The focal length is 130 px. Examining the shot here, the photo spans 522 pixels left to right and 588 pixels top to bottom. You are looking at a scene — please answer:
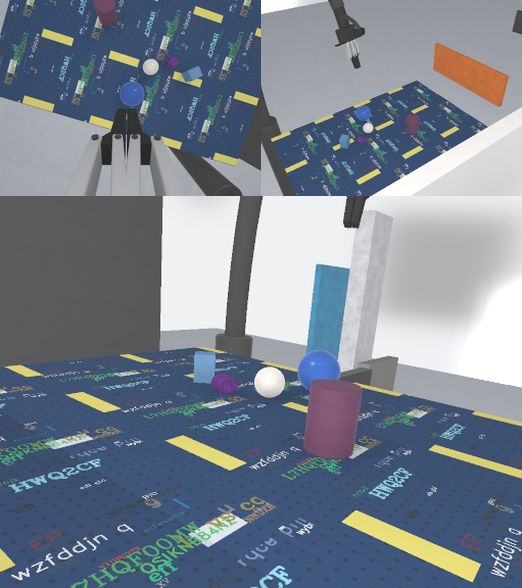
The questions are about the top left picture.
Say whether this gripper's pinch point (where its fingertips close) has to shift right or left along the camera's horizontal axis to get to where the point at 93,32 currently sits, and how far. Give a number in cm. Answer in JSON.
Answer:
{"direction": "left", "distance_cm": 10.1}

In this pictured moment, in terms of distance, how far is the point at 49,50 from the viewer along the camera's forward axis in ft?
1.21

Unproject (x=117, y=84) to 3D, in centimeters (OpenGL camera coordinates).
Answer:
(-3.7, 3.9, -37.9)

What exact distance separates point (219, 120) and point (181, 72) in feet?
0.61

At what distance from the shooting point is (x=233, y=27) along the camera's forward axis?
0.38 m

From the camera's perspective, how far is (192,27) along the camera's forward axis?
37.9 centimetres

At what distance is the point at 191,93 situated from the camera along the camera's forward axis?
1.271ft

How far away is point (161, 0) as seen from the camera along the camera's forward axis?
37.3 cm

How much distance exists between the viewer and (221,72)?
388mm

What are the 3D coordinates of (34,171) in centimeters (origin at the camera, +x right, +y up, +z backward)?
(-78.5, -60.5, -108.2)

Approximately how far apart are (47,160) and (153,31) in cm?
124.6

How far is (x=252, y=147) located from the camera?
530 millimetres

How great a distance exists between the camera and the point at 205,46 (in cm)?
38.3

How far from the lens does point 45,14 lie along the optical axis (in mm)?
363

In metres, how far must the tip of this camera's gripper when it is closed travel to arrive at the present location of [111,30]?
0.32

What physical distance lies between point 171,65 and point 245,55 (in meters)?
0.23

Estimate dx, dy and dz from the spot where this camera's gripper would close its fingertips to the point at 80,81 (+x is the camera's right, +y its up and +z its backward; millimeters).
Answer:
(-139, 66, -235)

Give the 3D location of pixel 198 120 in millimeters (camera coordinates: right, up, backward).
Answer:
(202, -66, -392)

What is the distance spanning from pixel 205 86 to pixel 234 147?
8.12 inches

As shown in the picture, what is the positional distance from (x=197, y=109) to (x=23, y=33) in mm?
538

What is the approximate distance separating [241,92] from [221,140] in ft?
0.51
